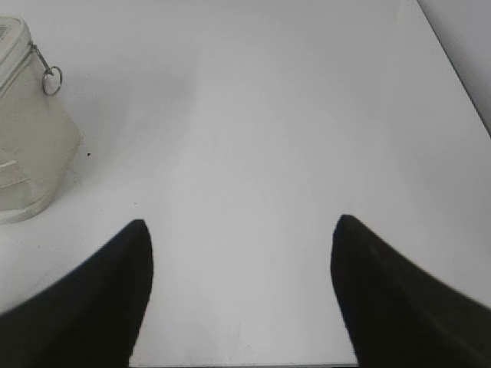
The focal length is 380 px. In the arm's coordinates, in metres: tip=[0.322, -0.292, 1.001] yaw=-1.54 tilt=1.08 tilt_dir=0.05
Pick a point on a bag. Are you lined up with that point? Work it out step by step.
Bag: at (30, 146)
Where the gripper would land if lowered straight down: below the image
Error right in the image ≈ -0.187 m
Error up in the image ≈ 0.170 m
Image right, in the arm's axes = (cos(yaw), sin(yaw)) = (cos(-1.54), sin(-1.54)) = (0.031, -1.000)
Image up, in the arm's axes = (-sin(yaw), cos(yaw)) = (1.000, 0.031)
Move = error right × image right + error up × image up = -0.187 × (0.031, -1.000) + 0.170 × (1.000, 0.031) = (0.164, 0.192) m
Target = tip + move = (0.322, -0.292) + (0.164, 0.192) = (0.486, -0.100) m
Length of the move = √(0.164² + 0.192²) = 0.253 m
Lined up (within 0.02 m)? 0.253 ≥ 0.02, so no
